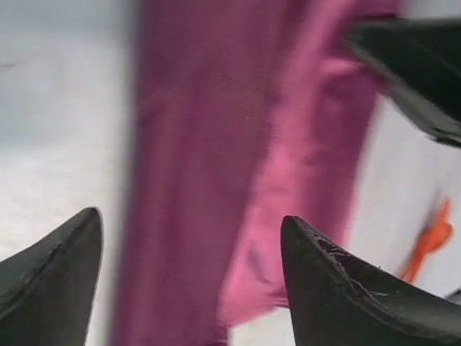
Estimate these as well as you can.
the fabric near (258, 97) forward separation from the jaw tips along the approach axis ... 9 cm.
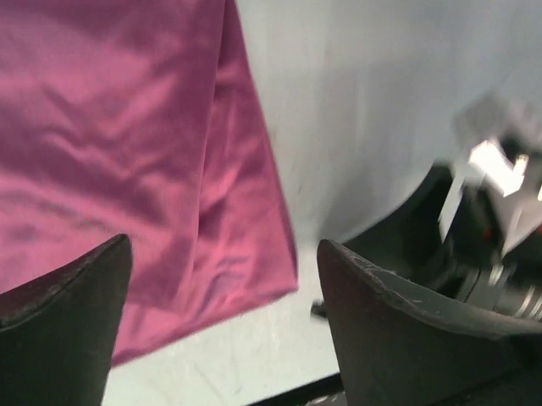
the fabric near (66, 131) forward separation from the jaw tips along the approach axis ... 10 cm.
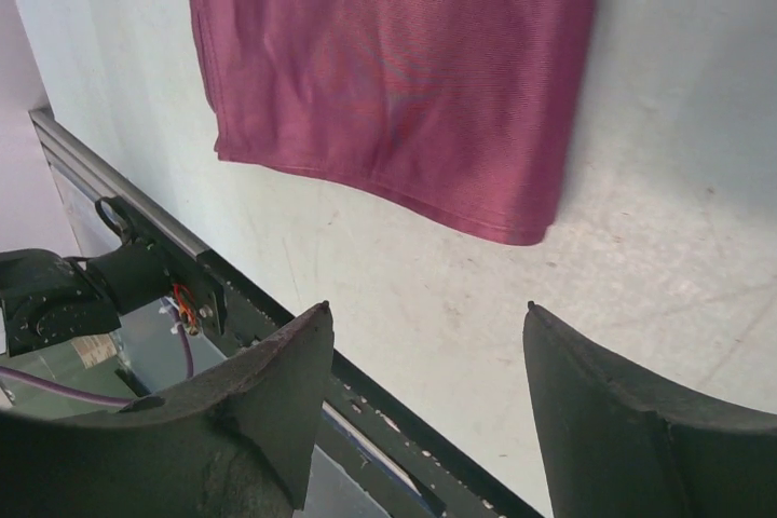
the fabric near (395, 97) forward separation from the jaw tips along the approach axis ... 11 cm.
